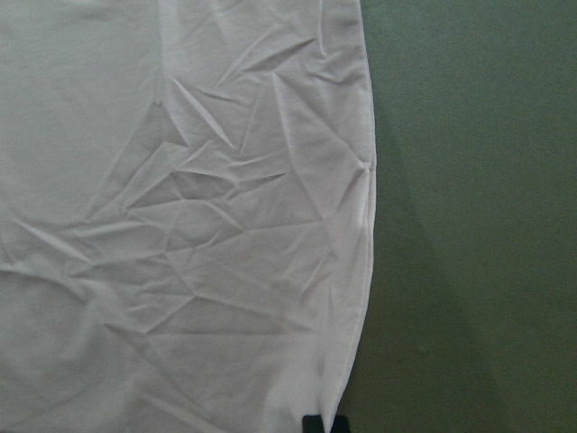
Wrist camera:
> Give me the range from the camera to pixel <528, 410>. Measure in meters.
0.186 meters from the camera.
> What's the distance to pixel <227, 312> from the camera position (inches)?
8.3 inches from the camera.
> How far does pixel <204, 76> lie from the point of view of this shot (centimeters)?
22.9 centimeters, roughly.
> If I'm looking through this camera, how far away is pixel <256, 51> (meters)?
Somewhere near 0.227 meters.
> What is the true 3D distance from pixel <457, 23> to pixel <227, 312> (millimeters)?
Just about 190 millimeters.
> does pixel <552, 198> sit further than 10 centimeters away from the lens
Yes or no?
Yes
